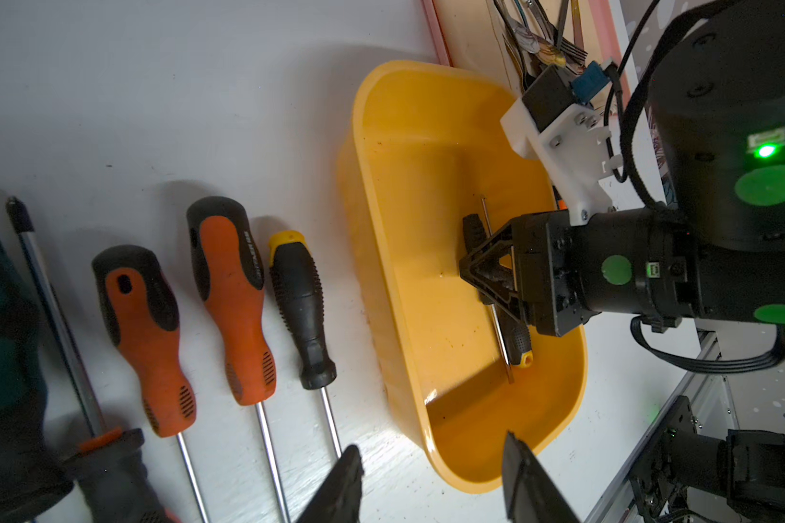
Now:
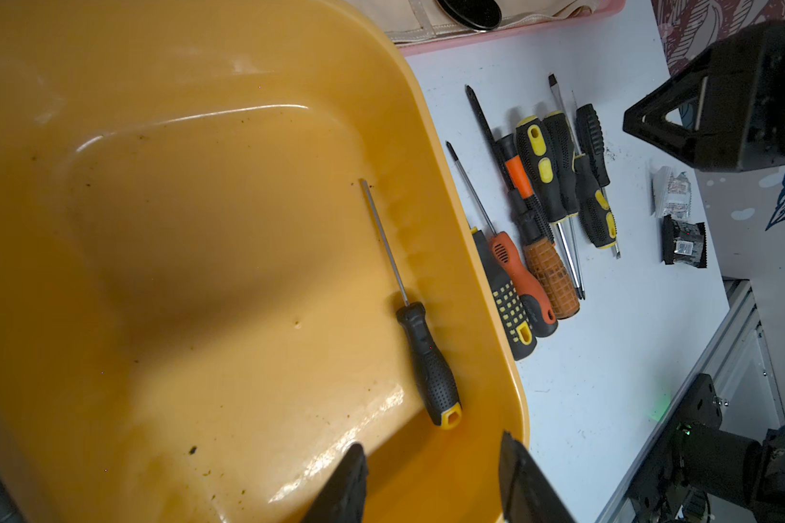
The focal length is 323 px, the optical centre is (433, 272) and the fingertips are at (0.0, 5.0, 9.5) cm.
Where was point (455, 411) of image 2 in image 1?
[529, 355]
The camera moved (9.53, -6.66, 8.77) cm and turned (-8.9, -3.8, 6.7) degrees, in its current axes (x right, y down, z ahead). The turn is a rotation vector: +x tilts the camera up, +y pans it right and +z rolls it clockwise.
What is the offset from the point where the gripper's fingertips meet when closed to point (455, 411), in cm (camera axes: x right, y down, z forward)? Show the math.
In image 1: (529, 355)
Lens distortion: small
Without the rotation = (529, 355) rotated by (8.9, 3.8, -6.7) degrees = (556, 292)
Parallax in y = 292 − 411 = -119 px
Pixels from centre = 292 − 272 = 20 px
Depth = (focal length × move down − pixels from centre × move ahead) / parallax = (323 × (-6.66) − 20 × 8.77) / (-119) = (-2151.18 − 175.4) / (-119) = -2326.58 / (-119) = 19.6 cm
Right of the camera ≈ 1.3 cm
Down from the camera ≈ 7.8 cm
From the fingertips = (right, down, depth) − fingertips = (1.3, 7.8, 19.6) − (0.0, 5.0, 9.5) = (1.3, 2.8, 10.1) cm
Between the fingers? no
